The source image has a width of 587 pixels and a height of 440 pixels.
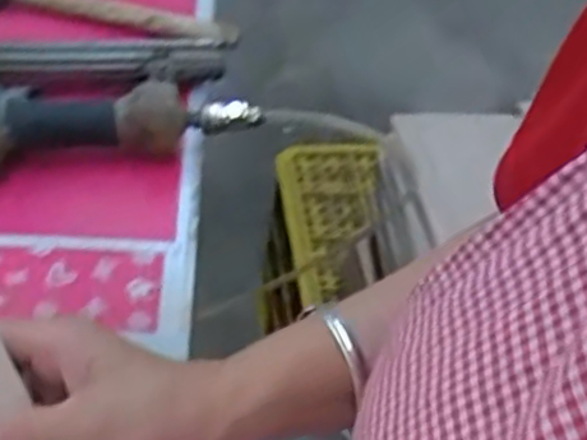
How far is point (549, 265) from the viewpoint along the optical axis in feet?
0.719

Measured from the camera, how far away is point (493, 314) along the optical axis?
0.743 feet

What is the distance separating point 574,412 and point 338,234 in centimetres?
94.3

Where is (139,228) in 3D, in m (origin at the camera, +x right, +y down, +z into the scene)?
(-0.119, 0.007, 0.601)

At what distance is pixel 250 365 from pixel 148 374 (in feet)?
0.169

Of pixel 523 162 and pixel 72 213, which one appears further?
pixel 72 213

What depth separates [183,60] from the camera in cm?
65.5

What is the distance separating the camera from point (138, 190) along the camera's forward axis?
590 millimetres

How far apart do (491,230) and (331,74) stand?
78.50 inches

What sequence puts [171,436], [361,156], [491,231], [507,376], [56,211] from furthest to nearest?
[361,156] > [56,211] > [171,436] > [491,231] > [507,376]

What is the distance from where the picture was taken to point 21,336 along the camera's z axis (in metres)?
0.363

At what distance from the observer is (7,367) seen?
348 mm

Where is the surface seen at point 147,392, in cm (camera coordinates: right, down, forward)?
(-6.5, 7.7, 34.1)

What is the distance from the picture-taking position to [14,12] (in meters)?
0.730

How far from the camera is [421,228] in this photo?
797 mm

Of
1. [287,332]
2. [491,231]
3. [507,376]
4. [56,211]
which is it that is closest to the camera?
[507,376]

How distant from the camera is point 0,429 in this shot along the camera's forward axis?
33.5 cm

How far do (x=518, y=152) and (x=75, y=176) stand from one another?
322mm

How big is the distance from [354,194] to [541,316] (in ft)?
3.181

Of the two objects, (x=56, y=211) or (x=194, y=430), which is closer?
(x=194, y=430)

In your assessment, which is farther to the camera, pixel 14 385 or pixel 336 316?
pixel 336 316

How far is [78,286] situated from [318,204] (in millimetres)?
671

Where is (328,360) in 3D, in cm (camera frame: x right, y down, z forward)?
(1.6, 6.8, 38.4)
